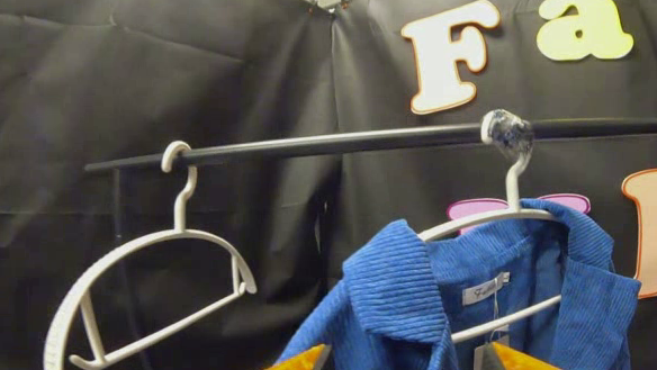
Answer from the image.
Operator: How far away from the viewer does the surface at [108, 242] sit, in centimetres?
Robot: ~52.4 cm
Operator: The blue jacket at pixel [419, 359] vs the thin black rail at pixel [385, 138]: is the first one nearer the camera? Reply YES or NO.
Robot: YES
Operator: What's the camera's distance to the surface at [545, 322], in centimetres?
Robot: ~24.5 cm
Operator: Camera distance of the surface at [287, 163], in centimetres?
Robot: ~89.0 cm
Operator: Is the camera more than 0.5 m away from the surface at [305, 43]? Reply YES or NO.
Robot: YES
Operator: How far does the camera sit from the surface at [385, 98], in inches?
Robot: ~36.1 in
